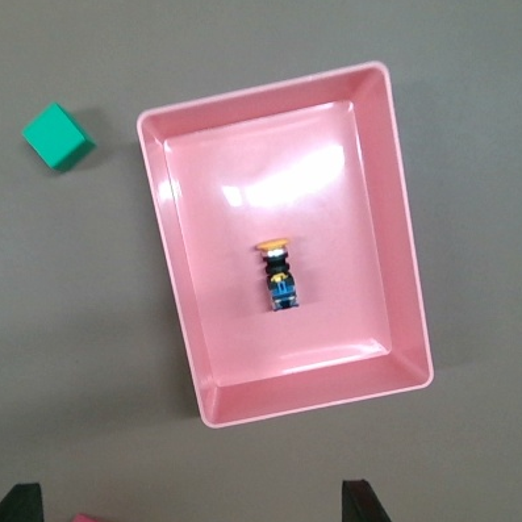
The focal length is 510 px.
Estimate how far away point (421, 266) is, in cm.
58.6
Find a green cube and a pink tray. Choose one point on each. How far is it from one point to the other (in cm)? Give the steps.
Green cube: pixel (55, 134), depth ≈ 52.2 cm
Pink tray: pixel (295, 158), depth ≈ 56.7 cm
Gap across the image ≈ 25.3 cm
Depth gap = 56.7 - 52.2 = 4.5 cm
Straight-line distance = √(gap across the image² + depth gap²) = √(25.3² + 4.5²) = 25.7 cm
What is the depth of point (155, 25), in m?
0.547
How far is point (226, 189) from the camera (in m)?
0.575
